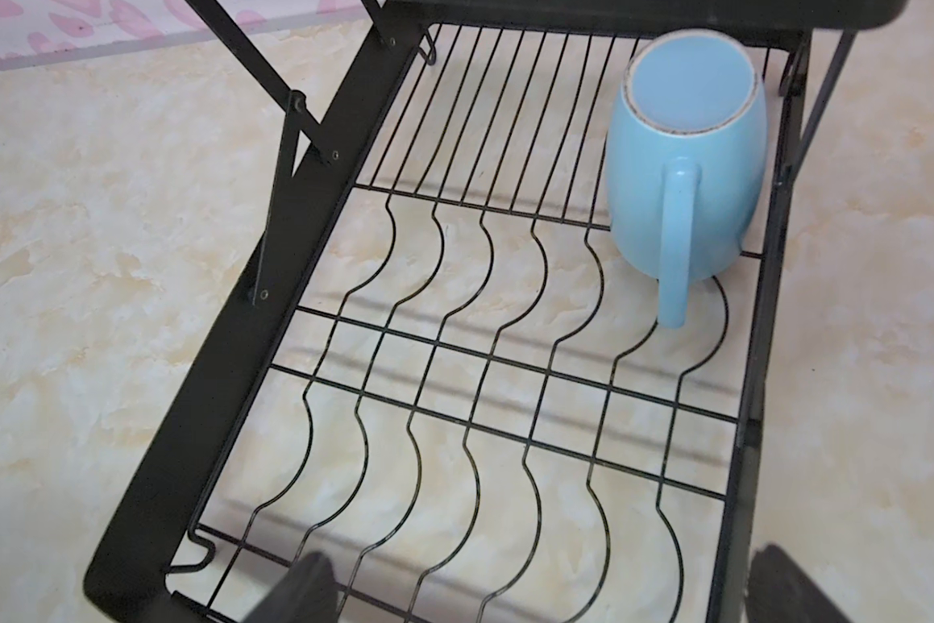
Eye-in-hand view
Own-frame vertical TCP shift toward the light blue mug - up
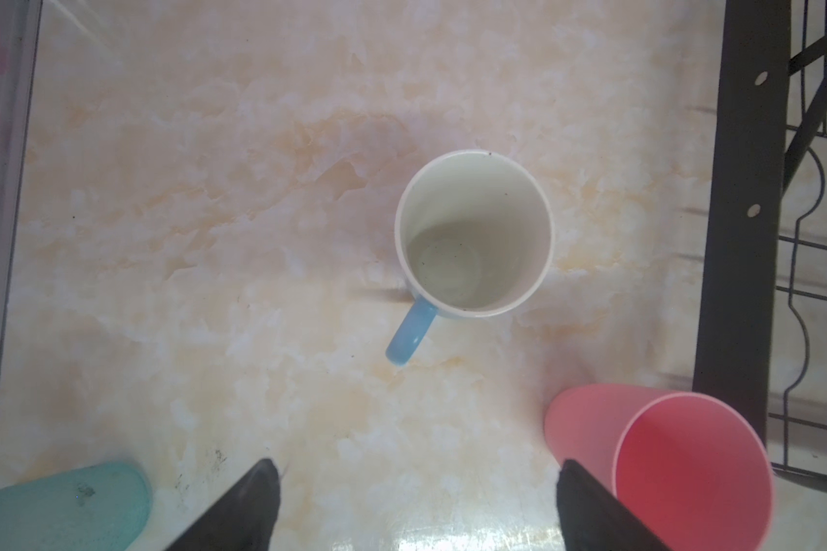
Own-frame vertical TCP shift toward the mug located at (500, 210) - up
